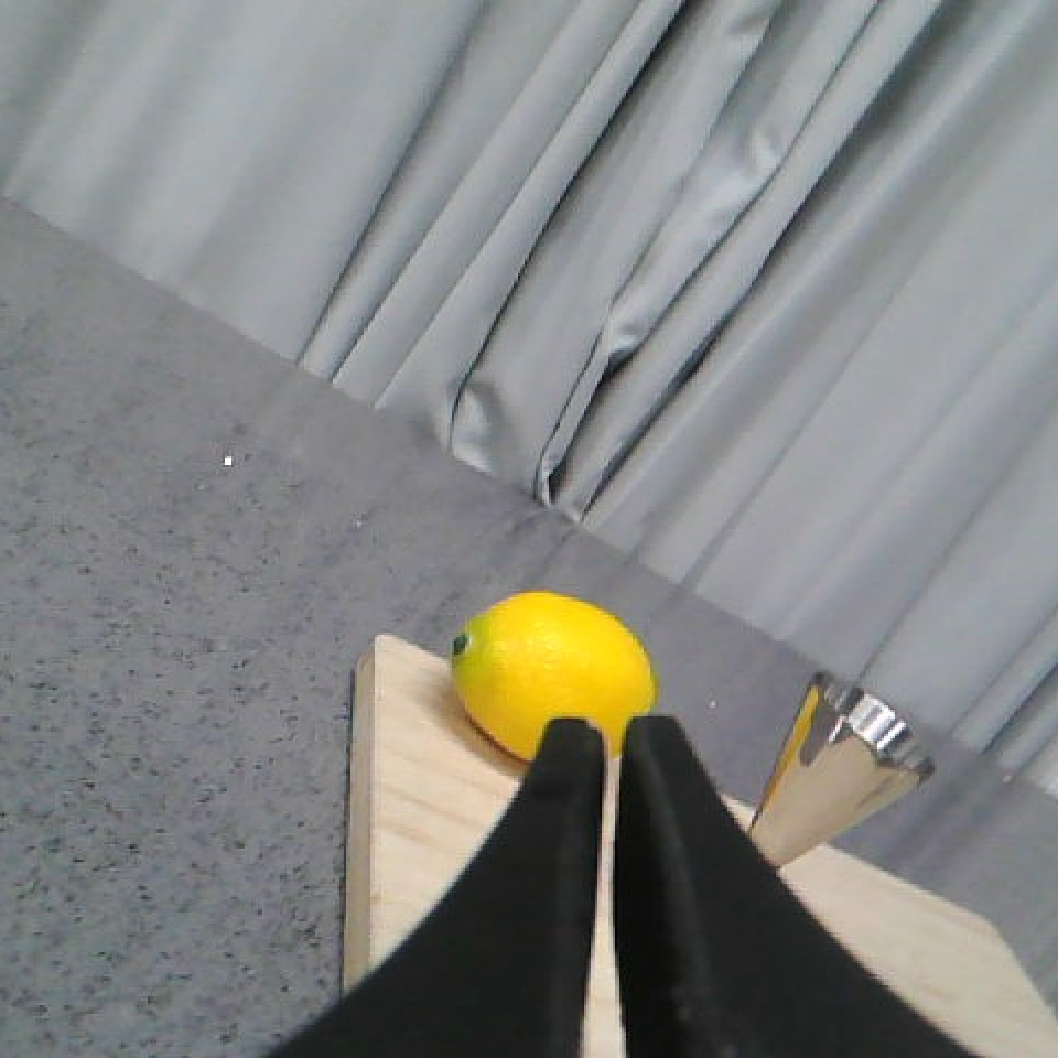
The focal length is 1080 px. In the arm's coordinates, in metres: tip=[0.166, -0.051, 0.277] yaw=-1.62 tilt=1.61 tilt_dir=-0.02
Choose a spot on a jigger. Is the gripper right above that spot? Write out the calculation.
Jigger: at (851, 759)
Going straight down, the gripper lands: below the image
Gap right in the image ≈ 0.127 m
Gap up in the image ≈ 0.187 m
Image right, in the arm's axes = (cos(yaw), sin(yaw)) = (cos(-1.62), sin(-1.62)) = (-0.049, -0.999)
Image up, in the arm's axes = (-sin(yaw), cos(yaw)) = (0.999, -0.049)
Move = gap right × image right + gap up × image up = 0.127 × (-0.049, -0.999) + 0.187 × (0.999, -0.049) = (0.181, -0.136) m
New position = tip + move = (0.166, -0.051) + (0.181, -0.136) = (0.347, -0.187) m
Distance to move = √(0.181² + (-0.136)²) = 0.226 m
Lined up (within 0.02 m)? 0.226 ≥ 0.02, so no
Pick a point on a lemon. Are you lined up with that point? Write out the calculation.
Lemon: at (543, 655)
Going straight down, the gripper lands: below the image
Gap right in the image ≈ 0.048 m
Gap up in the image ≈ 0.261 m
Image right, in the arm's axes = (cos(yaw), sin(yaw)) = (cos(-1.62), sin(-1.62)) = (-0.049, -0.999)
Image up, in the arm's axes = (-sin(yaw), cos(yaw)) = (0.999, -0.049)
Move = gap right × image right + gap up × image up = 0.048 × (-0.049, -0.999) + 0.261 × (0.999, -0.049) = (0.258, -0.061) m
New position = tip + move = (0.166, -0.051) + (0.258, -0.061) = (0.424, -0.112) m
Distance to move = √(0.258² + (-0.061)²) = 0.265 m
Lined up (within 0.02 m)? 0.265 ≥ 0.02, so no
